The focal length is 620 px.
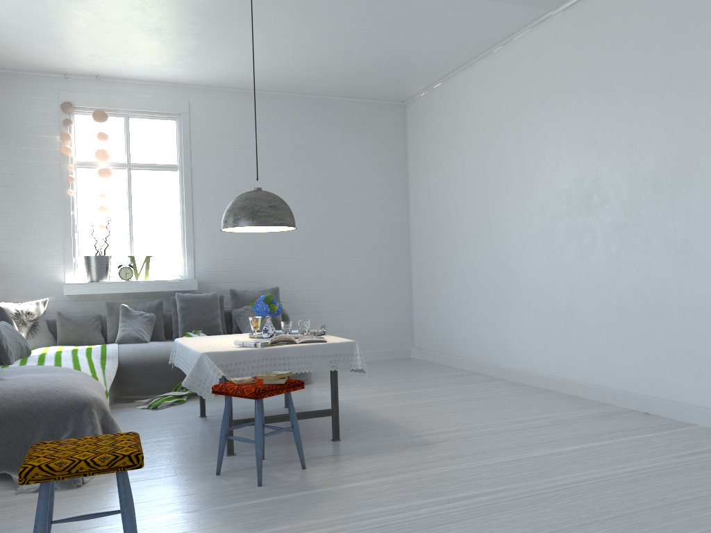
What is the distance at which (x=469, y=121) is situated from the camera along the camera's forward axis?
24.2ft

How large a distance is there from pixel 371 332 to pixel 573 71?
14.4 feet

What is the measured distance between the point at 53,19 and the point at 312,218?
3796 millimetres

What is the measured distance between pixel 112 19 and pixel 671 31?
15.9 feet

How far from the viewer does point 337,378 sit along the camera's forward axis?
4469mm

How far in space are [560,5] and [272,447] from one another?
15.6 feet

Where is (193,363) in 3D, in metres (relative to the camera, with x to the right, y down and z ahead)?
(-1.14, 0.60, 4.34)

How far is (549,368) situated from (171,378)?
384 cm

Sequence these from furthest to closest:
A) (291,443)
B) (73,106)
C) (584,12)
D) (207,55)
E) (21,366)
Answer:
(73,106) → (207,55) → (584,12) → (21,366) → (291,443)

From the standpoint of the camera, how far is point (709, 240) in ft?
14.7

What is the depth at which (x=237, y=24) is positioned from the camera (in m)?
5.99

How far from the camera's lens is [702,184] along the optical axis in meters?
4.51

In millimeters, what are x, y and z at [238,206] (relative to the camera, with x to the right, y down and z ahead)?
(-886, -540, 4663)

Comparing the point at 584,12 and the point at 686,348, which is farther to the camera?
the point at 584,12

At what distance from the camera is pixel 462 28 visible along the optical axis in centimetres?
625

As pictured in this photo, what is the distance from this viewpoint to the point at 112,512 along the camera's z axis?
101 inches

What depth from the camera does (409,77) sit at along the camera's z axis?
776 centimetres

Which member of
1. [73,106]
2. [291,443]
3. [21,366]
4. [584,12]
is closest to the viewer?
[291,443]

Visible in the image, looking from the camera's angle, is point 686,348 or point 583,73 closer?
point 686,348

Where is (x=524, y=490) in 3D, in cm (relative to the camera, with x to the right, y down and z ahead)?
(92, 115, 333)

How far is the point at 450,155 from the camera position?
777cm

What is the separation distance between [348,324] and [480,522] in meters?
5.70

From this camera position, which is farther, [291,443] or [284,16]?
[284,16]
